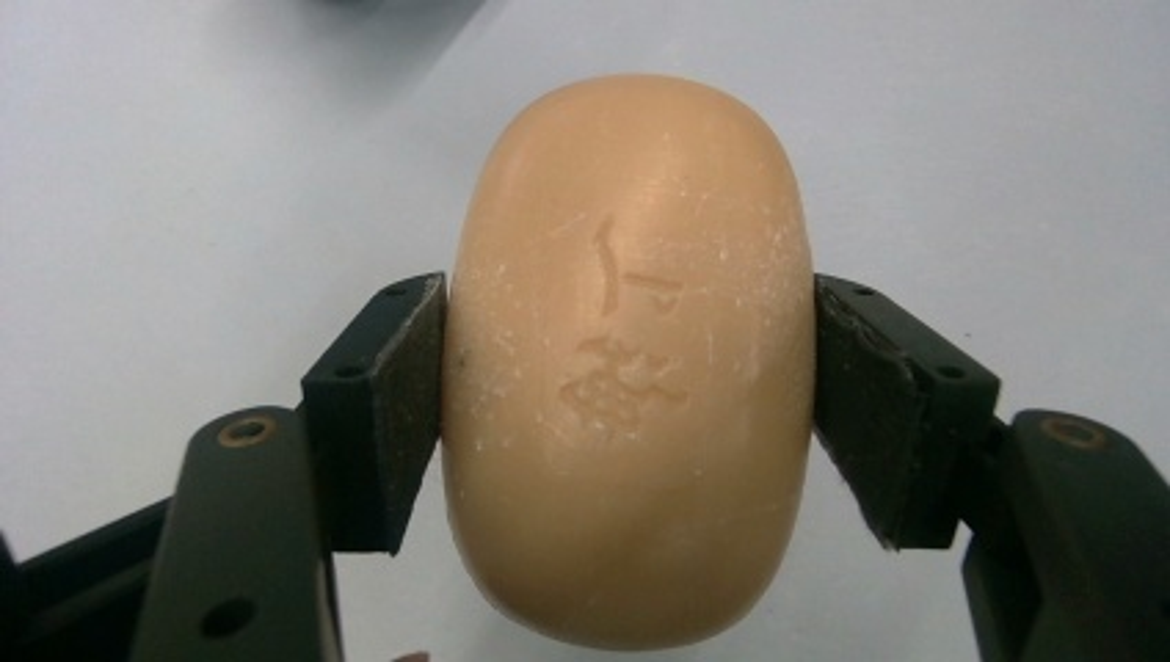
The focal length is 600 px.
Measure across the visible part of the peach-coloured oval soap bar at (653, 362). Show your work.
Physical span ~ 5.6 cm
Opposite edges: (445, 353), (811, 369)
Span in pixels = sqrt((811 - 445)**2 + (369 - 353)**2) = 366 px
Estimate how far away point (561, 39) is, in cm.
21.0
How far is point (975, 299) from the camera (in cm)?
18.4
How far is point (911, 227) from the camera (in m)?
0.190
